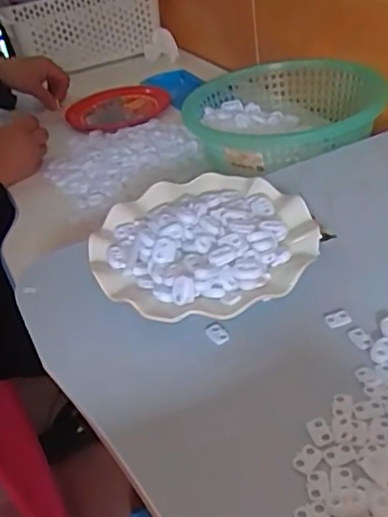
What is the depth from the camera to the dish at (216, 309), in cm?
50.4
